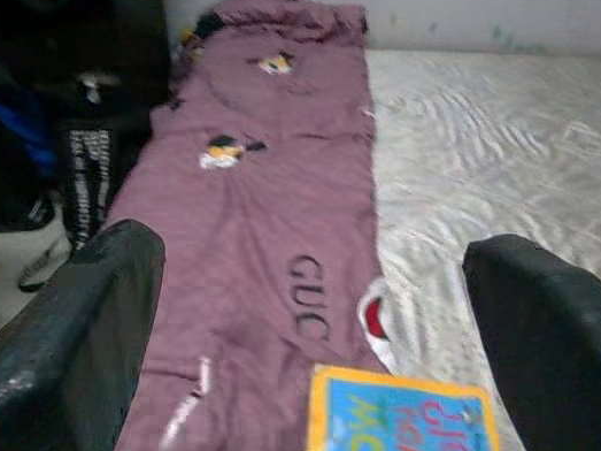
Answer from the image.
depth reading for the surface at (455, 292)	64.9 centimeters.
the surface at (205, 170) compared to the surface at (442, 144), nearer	The surface at (205, 170).
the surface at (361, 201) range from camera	74.4 centimeters.
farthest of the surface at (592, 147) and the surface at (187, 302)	The surface at (592, 147).
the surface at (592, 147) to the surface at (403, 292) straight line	61.0 centimeters.
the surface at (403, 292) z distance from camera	64.6 centimeters.
